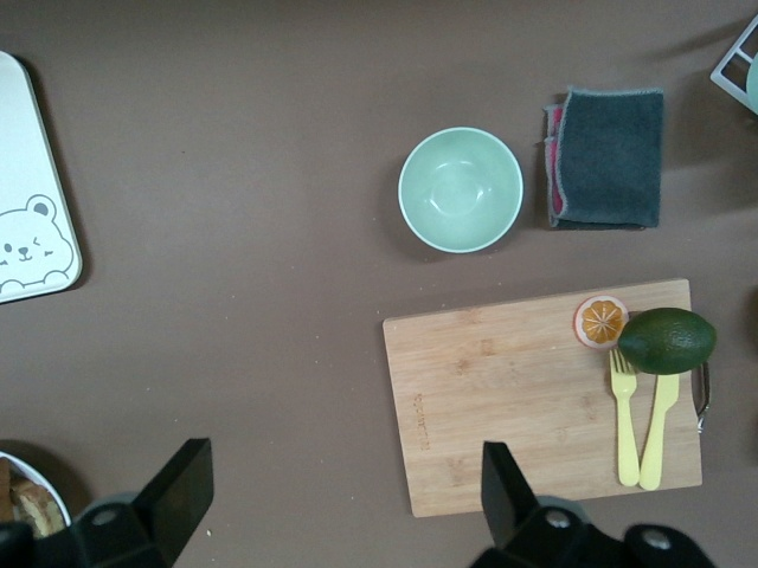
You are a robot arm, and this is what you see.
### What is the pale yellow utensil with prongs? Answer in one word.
Fork

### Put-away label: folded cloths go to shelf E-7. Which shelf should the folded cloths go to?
Shelf E-7

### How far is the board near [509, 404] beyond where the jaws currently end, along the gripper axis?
0.334 m

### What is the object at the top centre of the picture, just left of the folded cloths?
It is a light green bowl.

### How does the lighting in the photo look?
The lighting is fairly dim and soft, with gentle shadows around the objects.

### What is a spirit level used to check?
Whether a surface is level or upright

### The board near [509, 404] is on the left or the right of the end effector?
right

